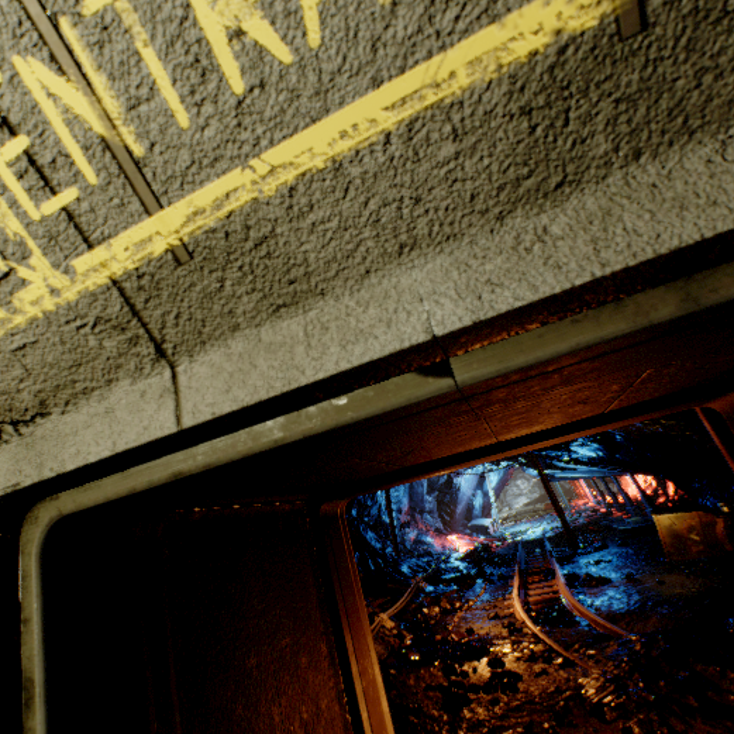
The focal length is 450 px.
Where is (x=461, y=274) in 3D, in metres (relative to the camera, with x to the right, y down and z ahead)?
(0.12, -0.12, 0.62)

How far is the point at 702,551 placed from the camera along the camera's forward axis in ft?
29.9

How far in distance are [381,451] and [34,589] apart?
96 centimetres

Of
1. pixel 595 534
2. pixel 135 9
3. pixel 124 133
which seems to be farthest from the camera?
pixel 595 534

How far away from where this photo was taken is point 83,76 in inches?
22.4

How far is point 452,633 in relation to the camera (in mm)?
7639

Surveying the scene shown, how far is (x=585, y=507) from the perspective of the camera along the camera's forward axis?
24059mm

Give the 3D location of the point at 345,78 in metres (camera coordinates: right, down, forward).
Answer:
(-0.03, -0.34, 0.56)

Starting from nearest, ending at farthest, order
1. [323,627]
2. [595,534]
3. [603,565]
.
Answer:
[323,627] < [603,565] < [595,534]

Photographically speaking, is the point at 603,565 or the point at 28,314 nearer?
the point at 28,314

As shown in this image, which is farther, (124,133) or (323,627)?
(323,627)

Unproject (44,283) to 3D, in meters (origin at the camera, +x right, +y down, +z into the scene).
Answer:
(-0.52, -0.13, 0.69)

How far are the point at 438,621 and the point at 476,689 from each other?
12.6ft

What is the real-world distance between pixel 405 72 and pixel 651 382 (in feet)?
4.23

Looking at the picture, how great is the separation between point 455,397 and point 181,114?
57 centimetres

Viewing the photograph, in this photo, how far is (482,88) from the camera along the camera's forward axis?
55 centimetres

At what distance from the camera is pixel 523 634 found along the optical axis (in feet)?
22.2

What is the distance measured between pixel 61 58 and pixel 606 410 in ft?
6.45

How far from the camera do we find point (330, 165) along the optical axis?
0.60m

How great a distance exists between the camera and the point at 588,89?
0.55m

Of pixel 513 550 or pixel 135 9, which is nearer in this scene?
pixel 135 9

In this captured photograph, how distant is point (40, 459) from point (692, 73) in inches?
44.0

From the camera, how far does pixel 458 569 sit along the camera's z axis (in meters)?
13.8
